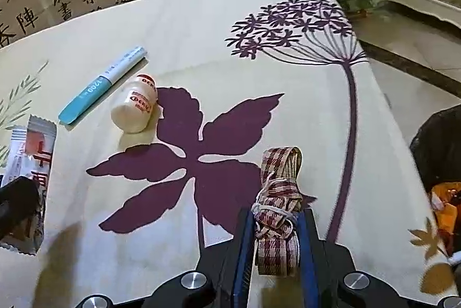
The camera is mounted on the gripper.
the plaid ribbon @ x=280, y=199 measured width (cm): 1.7
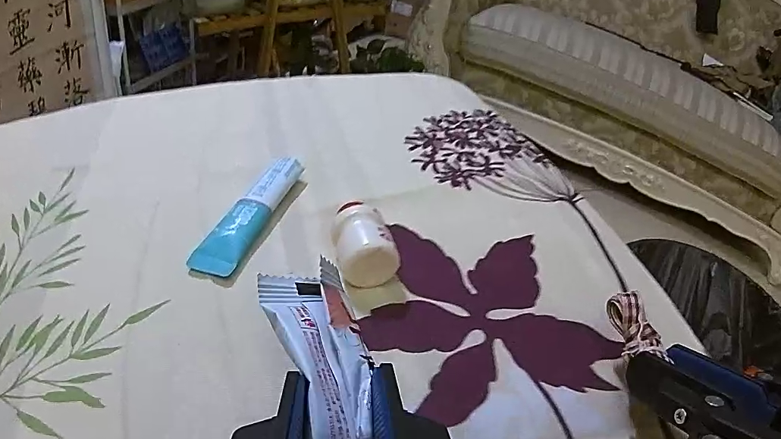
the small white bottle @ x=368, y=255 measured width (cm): 2.5
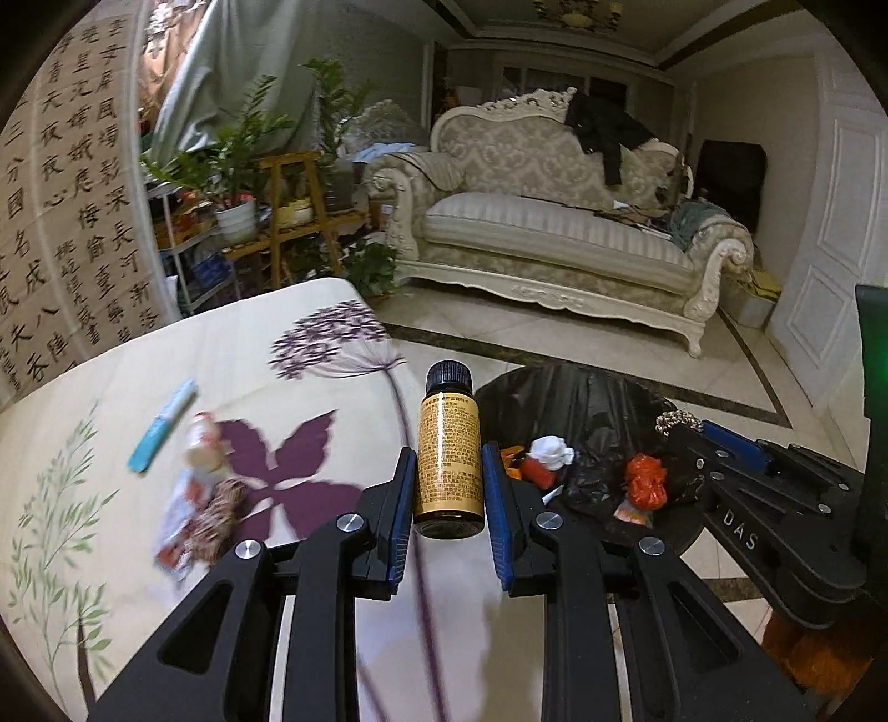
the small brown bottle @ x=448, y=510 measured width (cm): 2.1
